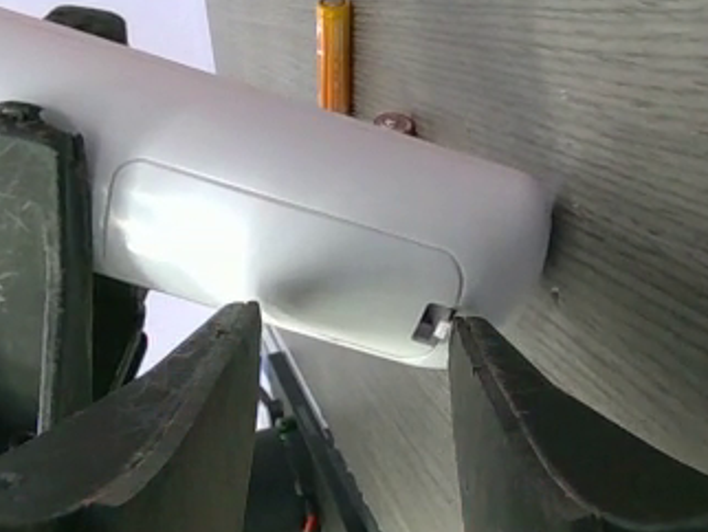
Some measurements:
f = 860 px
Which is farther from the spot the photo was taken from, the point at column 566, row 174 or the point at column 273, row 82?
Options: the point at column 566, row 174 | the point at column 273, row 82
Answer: the point at column 273, row 82
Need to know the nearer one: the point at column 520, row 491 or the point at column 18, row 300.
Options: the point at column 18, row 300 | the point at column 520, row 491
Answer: the point at column 520, row 491
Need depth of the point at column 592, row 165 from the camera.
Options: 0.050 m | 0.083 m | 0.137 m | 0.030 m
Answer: 0.137 m
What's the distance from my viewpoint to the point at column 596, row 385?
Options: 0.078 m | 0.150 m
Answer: 0.150 m
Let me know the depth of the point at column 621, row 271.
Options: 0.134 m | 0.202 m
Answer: 0.134 m
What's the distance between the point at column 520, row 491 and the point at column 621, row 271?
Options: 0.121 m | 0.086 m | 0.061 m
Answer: 0.061 m
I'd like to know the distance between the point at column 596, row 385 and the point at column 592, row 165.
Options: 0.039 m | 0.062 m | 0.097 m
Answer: 0.039 m
